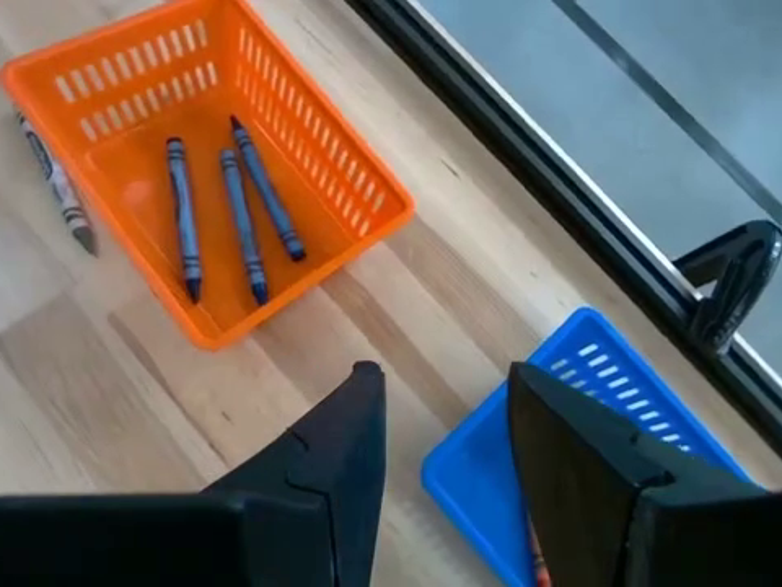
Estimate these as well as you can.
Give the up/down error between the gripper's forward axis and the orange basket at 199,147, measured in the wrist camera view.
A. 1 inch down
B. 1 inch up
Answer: B
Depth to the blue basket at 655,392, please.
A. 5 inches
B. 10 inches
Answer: B
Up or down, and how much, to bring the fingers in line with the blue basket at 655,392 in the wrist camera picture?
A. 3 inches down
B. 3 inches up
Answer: A
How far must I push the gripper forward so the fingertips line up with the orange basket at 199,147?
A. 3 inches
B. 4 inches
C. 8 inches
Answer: C
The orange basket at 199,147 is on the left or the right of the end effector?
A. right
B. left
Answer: B
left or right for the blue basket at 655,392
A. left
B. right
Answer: B
